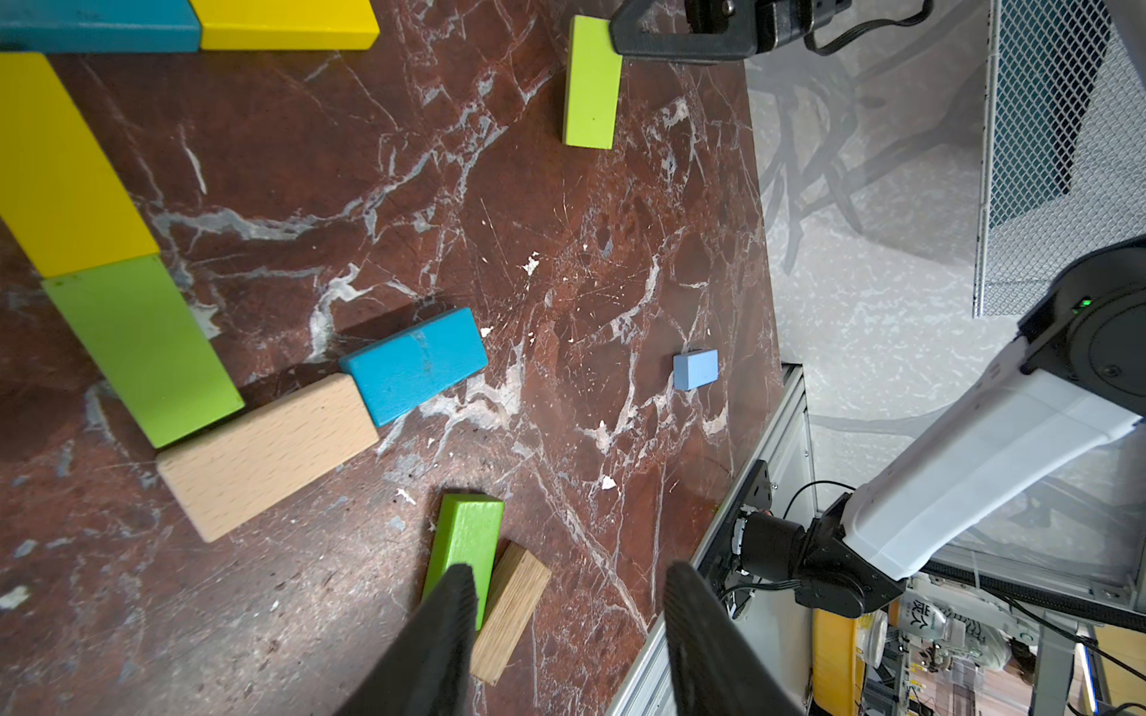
[request] Please report the distance between the lens and the lime green block at pixel (x=121, y=304). Use cm. Roughly is fine.
[reply] About 12 cm.
[request] Estimate the plain wooden block at pixel (x=236, y=468)'s real width, not how big it looks in the image. Use cm. Roughly is fine.
[reply] About 3 cm.
[request] Roughly how long would you say the small blue block at pixel (x=403, y=369) is? Use cm. Roughly is fine.
[reply] About 6 cm.
[request] The small blue block at pixel (x=403, y=369) — how wide is it in reality? Use cm. Roughly is fine.
[reply] About 3 cm.
[request] Okay, the small blue block at pixel (x=403, y=369) versus the plain wooden block at pixel (x=236, y=468): which one's closer to the camera?
[reply] The plain wooden block.
